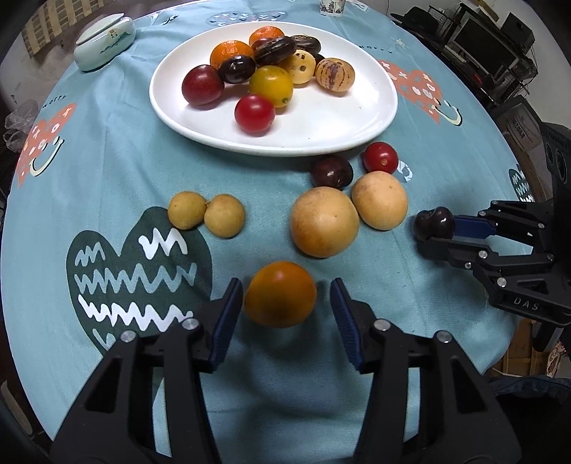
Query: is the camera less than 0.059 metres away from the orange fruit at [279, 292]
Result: no
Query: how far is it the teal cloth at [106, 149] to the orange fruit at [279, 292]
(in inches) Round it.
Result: 8
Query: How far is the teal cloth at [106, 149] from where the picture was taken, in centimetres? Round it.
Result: 15
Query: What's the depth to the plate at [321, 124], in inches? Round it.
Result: 7
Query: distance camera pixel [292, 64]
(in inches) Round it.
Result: 7
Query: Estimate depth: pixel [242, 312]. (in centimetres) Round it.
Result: 13
